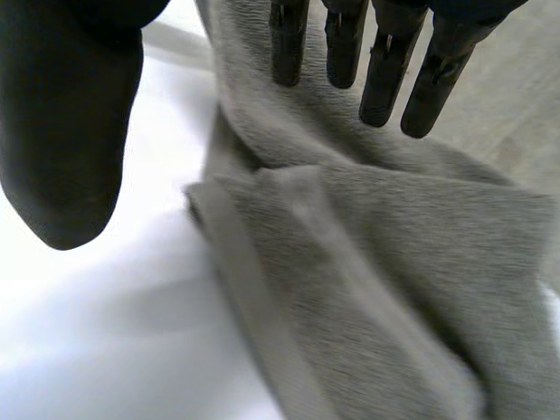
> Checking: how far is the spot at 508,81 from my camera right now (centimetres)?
56.5 cm
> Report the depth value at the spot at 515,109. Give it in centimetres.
56.1 cm
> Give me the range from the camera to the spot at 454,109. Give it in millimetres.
623 mm
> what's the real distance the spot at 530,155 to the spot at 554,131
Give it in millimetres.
43 mm
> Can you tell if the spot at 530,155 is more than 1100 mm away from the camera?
No
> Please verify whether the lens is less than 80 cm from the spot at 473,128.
Yes
